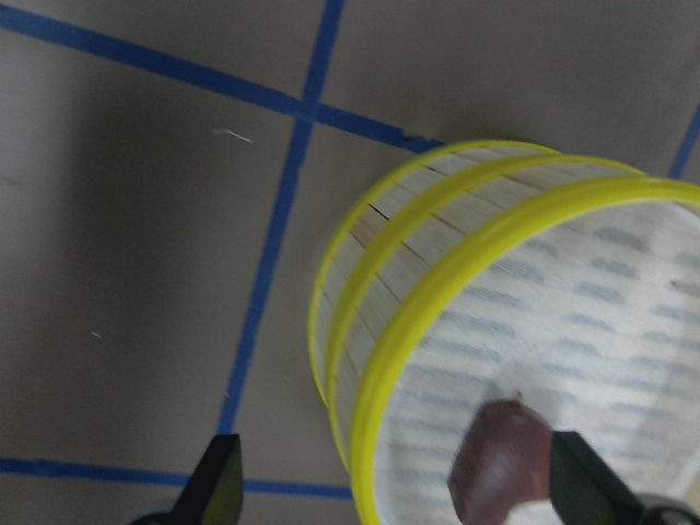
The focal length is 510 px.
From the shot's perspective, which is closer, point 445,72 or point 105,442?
point 445,72

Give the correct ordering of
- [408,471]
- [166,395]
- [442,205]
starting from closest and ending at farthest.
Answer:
[442,205] < [408,471] < [166,395]

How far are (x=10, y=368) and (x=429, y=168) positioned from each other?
0.25m

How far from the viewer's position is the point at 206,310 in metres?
0.29

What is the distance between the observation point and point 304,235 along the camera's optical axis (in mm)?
289

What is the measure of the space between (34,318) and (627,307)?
0.31 meters

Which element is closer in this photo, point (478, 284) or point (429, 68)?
point (478, 284)

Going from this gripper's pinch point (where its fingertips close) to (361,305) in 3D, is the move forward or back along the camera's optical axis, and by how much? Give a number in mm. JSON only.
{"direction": "forward", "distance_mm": 64}

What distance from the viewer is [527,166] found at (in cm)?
22.2

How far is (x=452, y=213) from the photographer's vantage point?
21.3 centimetres

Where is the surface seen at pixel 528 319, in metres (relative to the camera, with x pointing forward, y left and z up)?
(0.241, -0.083, -0.028)

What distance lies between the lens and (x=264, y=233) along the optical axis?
0.929 feet

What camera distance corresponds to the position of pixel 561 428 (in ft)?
0.87

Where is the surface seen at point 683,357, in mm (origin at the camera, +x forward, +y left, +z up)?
(279, -181, -53)

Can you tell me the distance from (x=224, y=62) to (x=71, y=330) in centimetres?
16.6

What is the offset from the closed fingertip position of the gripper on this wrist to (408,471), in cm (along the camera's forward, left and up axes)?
(8.8, -1.5, -4.5)

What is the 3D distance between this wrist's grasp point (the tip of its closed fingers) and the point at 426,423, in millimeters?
87

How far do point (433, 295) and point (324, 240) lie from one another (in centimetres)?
11.7

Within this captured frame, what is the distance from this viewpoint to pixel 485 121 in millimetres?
293

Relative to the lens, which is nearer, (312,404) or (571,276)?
(571,276)

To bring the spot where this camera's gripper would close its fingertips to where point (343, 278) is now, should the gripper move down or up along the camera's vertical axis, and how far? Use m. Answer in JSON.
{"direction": "up", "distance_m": 0.050}

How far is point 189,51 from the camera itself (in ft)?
0.81

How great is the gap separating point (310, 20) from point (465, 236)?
142mm

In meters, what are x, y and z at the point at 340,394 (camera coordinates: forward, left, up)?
(0.225, 0.006, -0.059)

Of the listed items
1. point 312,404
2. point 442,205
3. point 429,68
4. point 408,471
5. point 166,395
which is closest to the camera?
point 442,205

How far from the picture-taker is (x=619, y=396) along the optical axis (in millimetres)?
271
